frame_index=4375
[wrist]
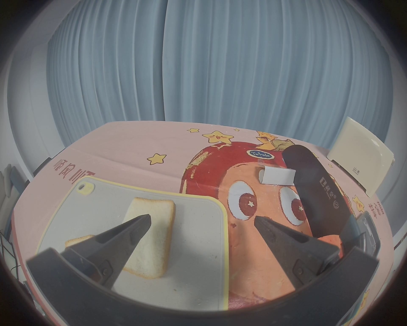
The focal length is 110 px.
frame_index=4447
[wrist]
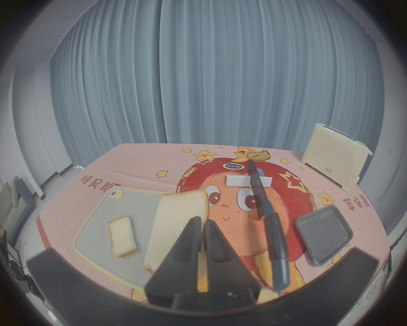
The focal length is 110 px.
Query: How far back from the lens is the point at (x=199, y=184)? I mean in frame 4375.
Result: 0.159 meters
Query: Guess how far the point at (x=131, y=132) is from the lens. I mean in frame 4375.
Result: 0.302 meters
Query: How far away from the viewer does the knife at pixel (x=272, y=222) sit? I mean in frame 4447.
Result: 0.121 meters
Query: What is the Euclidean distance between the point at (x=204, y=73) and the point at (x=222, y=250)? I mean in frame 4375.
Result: 0.924 meters
